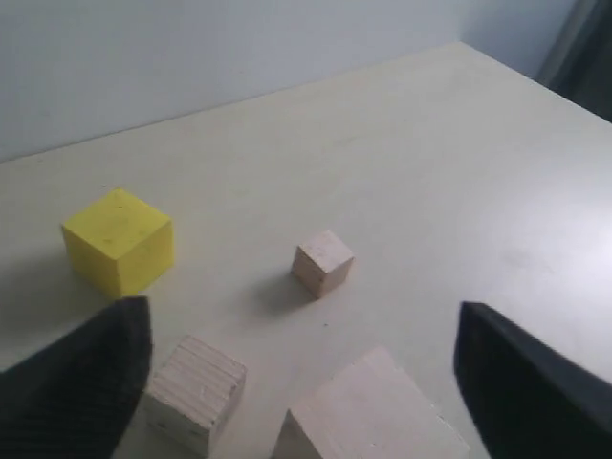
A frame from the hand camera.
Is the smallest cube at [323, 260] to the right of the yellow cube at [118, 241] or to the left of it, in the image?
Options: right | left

right

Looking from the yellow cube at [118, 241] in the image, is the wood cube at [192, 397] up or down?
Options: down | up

down

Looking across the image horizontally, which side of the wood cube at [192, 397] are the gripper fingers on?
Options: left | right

right

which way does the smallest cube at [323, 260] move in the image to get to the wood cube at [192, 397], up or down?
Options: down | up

down

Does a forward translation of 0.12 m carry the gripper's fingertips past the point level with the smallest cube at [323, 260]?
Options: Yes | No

No

